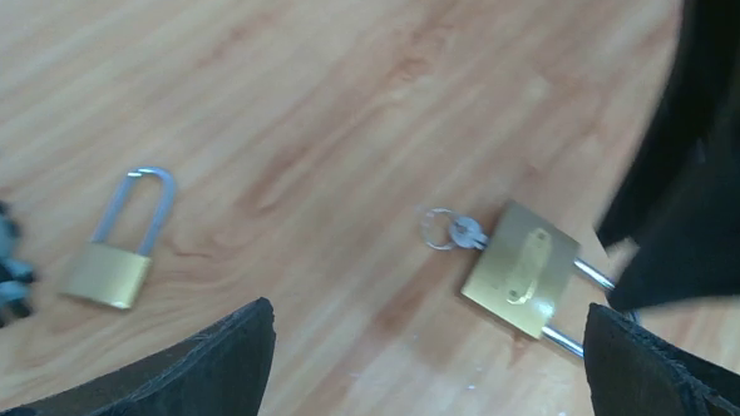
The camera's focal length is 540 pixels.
My fingers vs the padlock at (108,272): how far apart, left to right? No need to be exact.
=> Left 0.14m
How much more forward travel do the fingers need to be level with the padlock at (108,272)? No need to be exact.
=> About 0.06m
